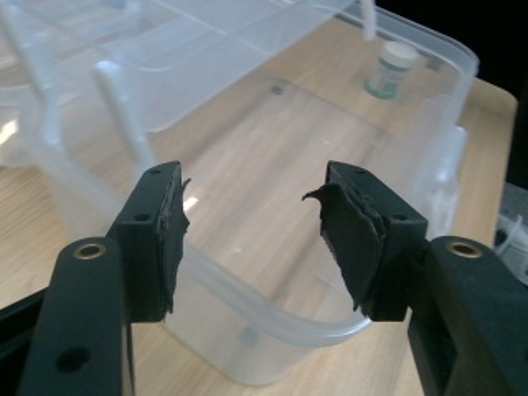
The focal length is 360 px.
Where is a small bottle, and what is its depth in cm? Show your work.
Position in the image: (386, 78)
Opposite edges: (378, 63), (403, 76)
Size in pixels = sqrt((403 - 378)^2 + (76 - 63)^2) = 28 px
True size: about 3.2 cm
Depth = focal length * true size / size in pixels = 360 * 3.2 / 28 = 41.1 cm
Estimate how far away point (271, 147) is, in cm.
34.0
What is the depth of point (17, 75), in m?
0.35
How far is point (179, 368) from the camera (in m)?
0.20
